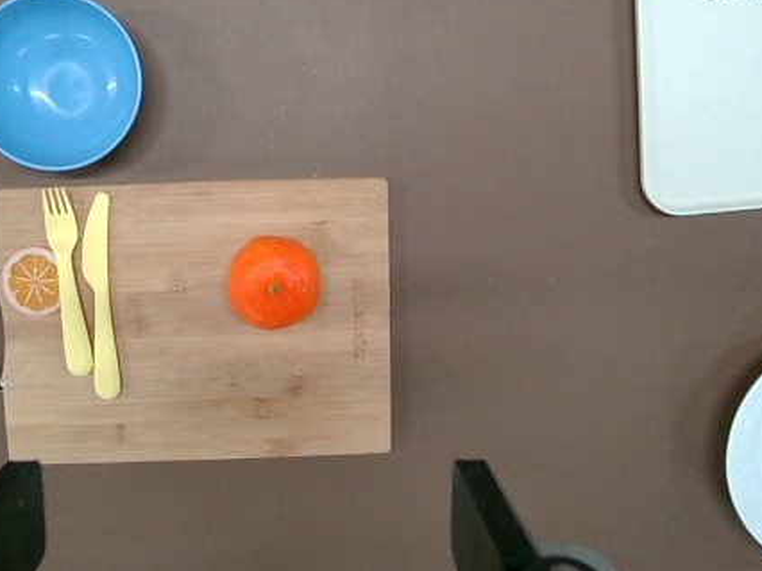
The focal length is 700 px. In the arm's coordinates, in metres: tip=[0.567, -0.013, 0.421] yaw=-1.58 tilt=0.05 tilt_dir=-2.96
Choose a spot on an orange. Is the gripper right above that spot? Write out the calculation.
Orange: pixel (274, 272)
Where the gripper would land: (277, 222)
Error right in the picture ≈ -0.002 m
Error up in the picture ≈ -0.029 m
Picture right, in the arm's axes = (cos(yaw), sin(yaw)) = (cos(-1.58), sin(-1.58)) = (-0.009, -1.000)
Picture up, in the arm's axes = (-sin(yaw), cos(yaw)) = (1.000, -0.009)
Move = error right × picture right + error up × picture up = -0.002 × (-0.009, -1.000) + (-0.029) × (1.000, -0.009) = (-0.029, 0.002) m
Goal = tip + move = (0.567, -0.013) + (-0.029, 0.002) = (0.538, -0.011) m
Length of the move = √((-0.029)² + 0.002²) = 0.029 m
Lined up (within 0.02 m)? 0.029 ≥ 0.02, so no
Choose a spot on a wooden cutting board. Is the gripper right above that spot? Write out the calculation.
Wooden cutting board: pixel (219, 389)
Where the gripper would land: (277, 222)
Error right in the picture ≈ -0.053 m
Error up in the picture ≈ -0.140 m
Picture right, in the arm's axes = (cos(yaw), sin(yaw)) = (cos(-1.58), sin(-1.58)) = (-0.009, -1.000)
Picture up, in the arm's axes = (-sin(yaw), cos(yaw)) = (1.000, -0.009)
Move = error right × picture right + error up × picture up = -0.053 × (-0.009, -1.000) + (-0.140) × (1.000, -0.009) = (-0.140, 0.054) m
Goal = tip + move = (0.567, -0.013) + (-0.140, 0.054) = (0.427, 0.041) m
Length of the move = √((-0.140)² + 0.054²) = 0.150 m
Lined up (within 0.02 m)? 0.150 ≥ 0.02, so no
